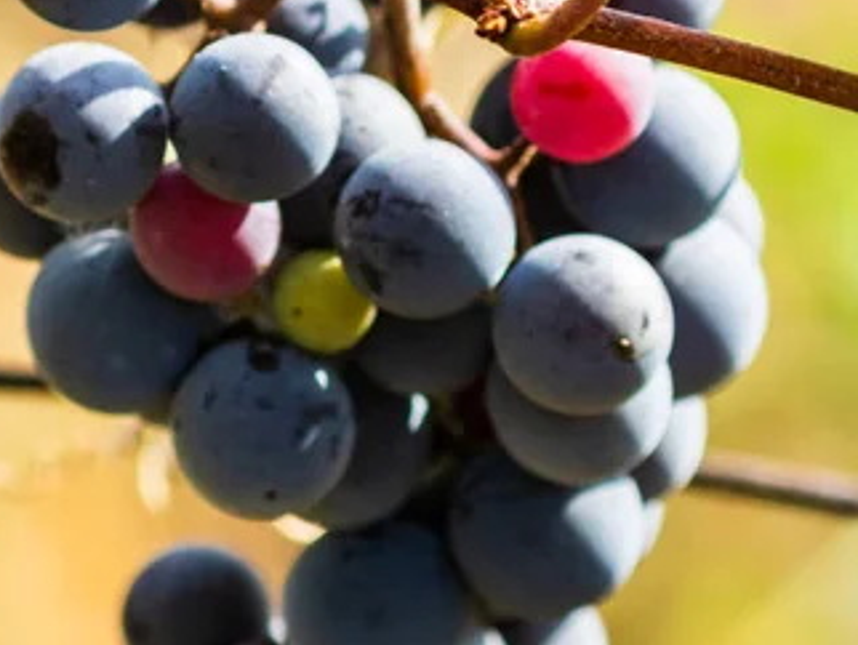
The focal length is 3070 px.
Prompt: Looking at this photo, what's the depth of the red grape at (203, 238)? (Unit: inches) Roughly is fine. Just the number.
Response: 10

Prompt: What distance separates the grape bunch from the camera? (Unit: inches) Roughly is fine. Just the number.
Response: 10

